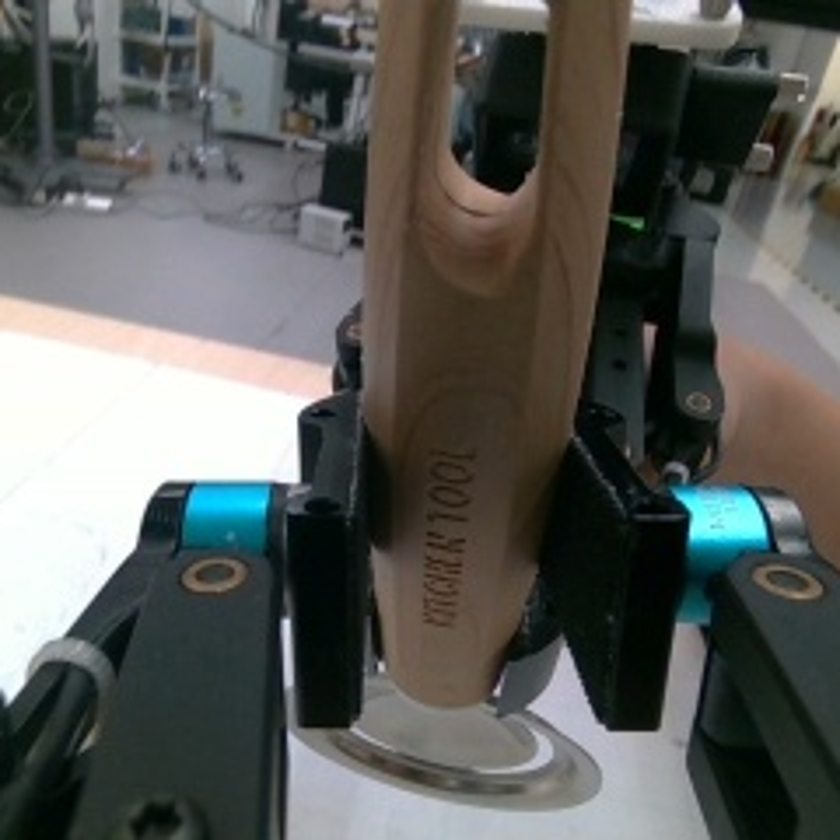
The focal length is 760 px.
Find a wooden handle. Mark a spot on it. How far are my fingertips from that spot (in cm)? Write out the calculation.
Where the fingertips would meet: pixel (446, 470), depth ≈ 11.4 cm
Wooden handle: pixel (467, 404), depth ≈ 8.4 cm
Ahead = object depth - fingertip depth = 8.4 - 11.4 = -3.0 cm
Right of the fingertips ≈ 0.0 cm
Down from the fingertips ≈ -0.9 cm
Distance = √(ahead² + right² + down²) = √((-3.0)² + 0.0² + (-0.9)²) = 3.1 cm
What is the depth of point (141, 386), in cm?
53.3
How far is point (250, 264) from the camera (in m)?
2.75
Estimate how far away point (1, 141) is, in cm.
327.0
